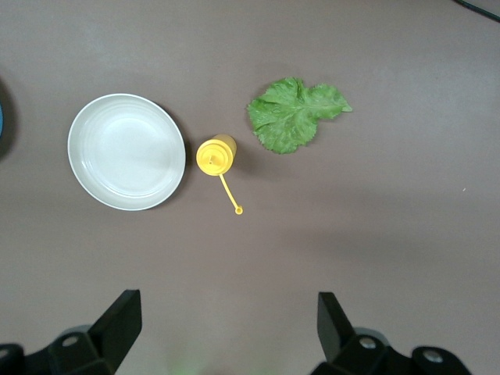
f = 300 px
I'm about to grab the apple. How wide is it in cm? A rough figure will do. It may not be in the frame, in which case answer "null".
null
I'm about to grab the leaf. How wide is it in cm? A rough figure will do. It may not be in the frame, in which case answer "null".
14 cm.
